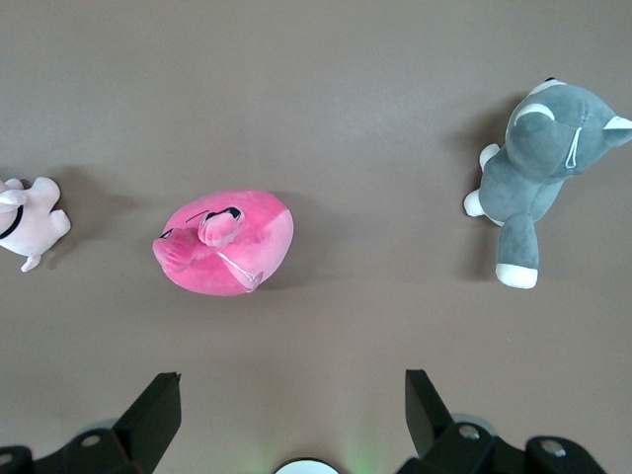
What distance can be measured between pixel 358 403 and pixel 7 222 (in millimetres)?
604

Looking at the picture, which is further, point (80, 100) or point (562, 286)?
point (562, 286)

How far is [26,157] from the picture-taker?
602mm

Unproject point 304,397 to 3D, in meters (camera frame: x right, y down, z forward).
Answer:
(-0.024, 0.280, 0.671)

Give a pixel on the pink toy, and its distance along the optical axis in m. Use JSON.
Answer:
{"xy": [225, 243], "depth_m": 0.441}

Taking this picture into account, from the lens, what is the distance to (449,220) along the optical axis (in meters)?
0.608

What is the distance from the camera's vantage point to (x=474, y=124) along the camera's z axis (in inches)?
22.85

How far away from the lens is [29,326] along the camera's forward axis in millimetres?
656

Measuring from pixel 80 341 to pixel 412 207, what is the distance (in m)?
0.610

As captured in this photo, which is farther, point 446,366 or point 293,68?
point 446,366

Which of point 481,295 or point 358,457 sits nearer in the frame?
point 481,295

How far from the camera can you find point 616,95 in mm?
567

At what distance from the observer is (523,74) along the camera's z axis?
565mm

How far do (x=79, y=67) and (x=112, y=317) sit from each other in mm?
403

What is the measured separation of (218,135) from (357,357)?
43.2 centimetres

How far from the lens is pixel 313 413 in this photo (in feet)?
2.219

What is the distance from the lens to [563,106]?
434 millimetres

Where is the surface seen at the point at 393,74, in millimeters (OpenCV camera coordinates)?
(113, -246, 570)
